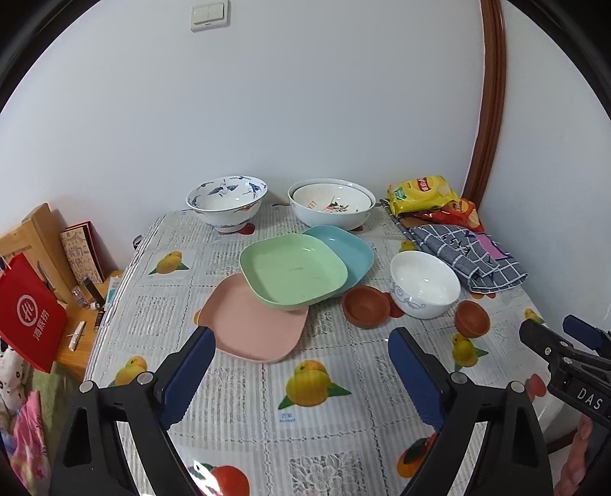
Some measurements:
In the depth comparison of the white bowl near [424, 284] and the spot at [295, 383], the closer one is the spot at [295, 383].
In the depth comparison of the green plate near [292, 273] and the blue plate near [344, 248], the closer one is the green plate.
In the depth comparison of the spot at [277, 279] and the spot at [477, 121], the closer one is the spot at [277, 279].
In the depth comparison of the spot at [263, 201] and the spot at [302, 411], the closer one is the spot at [302, 411].
